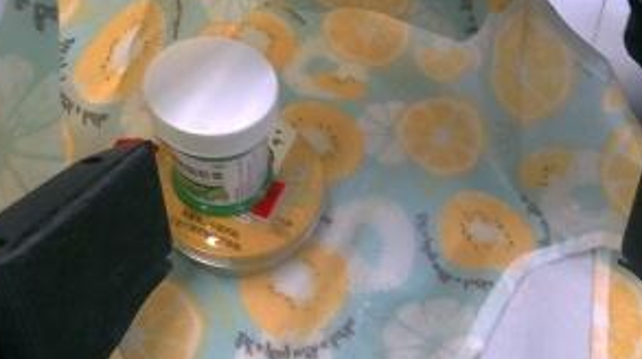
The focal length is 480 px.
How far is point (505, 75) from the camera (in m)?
0.228
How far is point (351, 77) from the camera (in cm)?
26.1
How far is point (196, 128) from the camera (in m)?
0.147
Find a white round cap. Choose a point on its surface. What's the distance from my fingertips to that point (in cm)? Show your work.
Where the fingertips would meet: at (384, 185), depth ≈ 10.8 cm
White round cap: at (211, 77), depth ≈ 15.5 cm
Ahead = object depth − fingertip depth = 15.5 − 10.8 = 4.7 cm
Right of the fingertips ≈ -5.5 cm
Down from the fingertips ≈ -3.7 cm
Straight-line distance = √(ahead² + right² + down²) = √(4.7² + (-5.5)² + (-3.7)²) = 8.1 cm
